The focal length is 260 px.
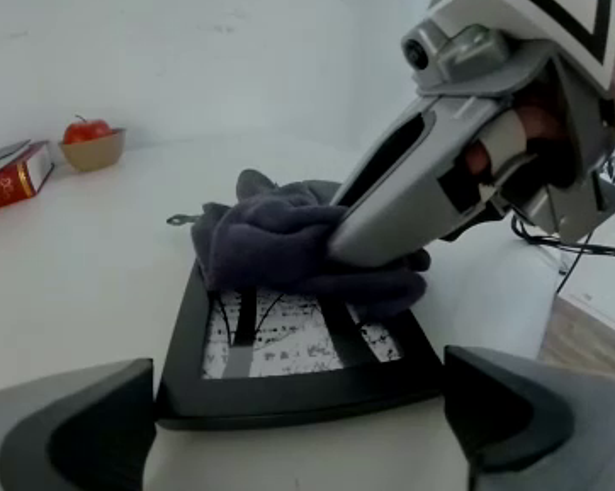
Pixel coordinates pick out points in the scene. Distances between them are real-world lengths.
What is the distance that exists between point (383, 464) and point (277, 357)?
0.06m

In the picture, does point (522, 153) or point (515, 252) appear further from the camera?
point (515, 252)

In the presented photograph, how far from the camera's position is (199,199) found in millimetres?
249

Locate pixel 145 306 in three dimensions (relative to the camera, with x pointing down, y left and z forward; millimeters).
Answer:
(35, 91, 127)

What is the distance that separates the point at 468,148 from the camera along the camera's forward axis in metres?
0.10

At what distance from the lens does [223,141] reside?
0.48m

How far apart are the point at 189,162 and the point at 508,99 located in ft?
1.28

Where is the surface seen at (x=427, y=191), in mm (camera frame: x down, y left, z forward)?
(-25, -55, 111)

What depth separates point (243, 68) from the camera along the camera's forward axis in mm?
492

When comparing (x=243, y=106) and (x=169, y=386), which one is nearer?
(x=169, y=386)

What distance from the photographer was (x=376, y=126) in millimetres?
840

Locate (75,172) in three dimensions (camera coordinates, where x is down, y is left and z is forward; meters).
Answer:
(-0.116, 0.371, 0.312)

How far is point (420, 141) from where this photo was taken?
0.393 ft

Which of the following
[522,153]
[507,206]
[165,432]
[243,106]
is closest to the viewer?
[165,432]

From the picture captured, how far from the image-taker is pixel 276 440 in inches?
3.27

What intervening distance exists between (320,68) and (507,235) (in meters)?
0.62

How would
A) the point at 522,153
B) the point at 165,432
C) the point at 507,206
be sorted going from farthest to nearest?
the point at 507,206 → the point at 522,153 → the point at 165,432

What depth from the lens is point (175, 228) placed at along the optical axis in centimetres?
20.0

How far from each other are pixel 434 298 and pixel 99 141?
44.6 centimetres

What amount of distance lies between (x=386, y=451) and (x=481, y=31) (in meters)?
0.20

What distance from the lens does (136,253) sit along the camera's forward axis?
165 mm

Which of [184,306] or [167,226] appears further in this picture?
[167,226]

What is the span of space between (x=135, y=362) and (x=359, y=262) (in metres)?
0.11
